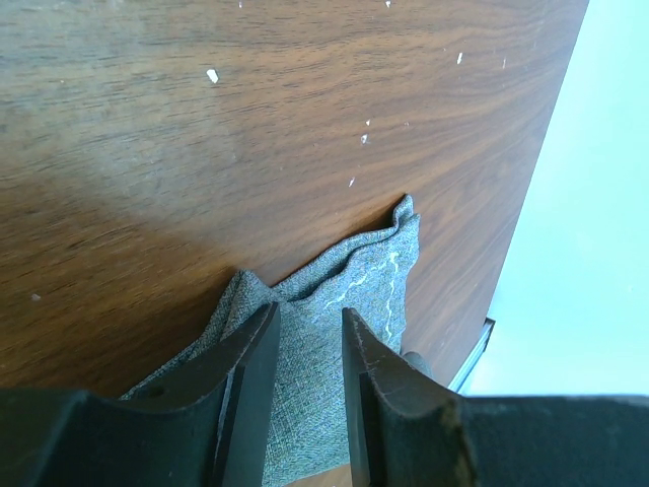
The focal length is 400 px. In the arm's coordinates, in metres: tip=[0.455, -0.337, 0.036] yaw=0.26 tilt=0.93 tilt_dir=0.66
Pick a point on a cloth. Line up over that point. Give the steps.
Cloth: at (361, 273)
Spot straight below the gripper: (273, 292)
Offset right in the picture ~ 0.060 m
Offset up in the picture ~ -0.020 m, ignoring height (the point only appears above the landing spot because of the viewpoint)
Picture right, in the arm's axes = (cos(yaw), sin(yaw)) = (cos(0.26), sin(0.26)) = (0.966, 0.257)
Picture up, in the arm's axes = (-sin(yaw), cos(yaw)) = (-0.257, 0.966)
Move = offset right * picture right + offset up * picture up = 0.060 * (0.966, 0.257) + (-0.020) * (-0.257, 0.966) = (0.063, -0.004) m
Target = tip + move = (0.455, -0.337) + (0.063, -0.004) = (0.518, -0.341) m
Length of the move = sqrt(0.063**2 + (-0.004)**2) = 0.063 m
Lined up to begin with (within 0.02 m)? 0.063 >= 0.02, so no
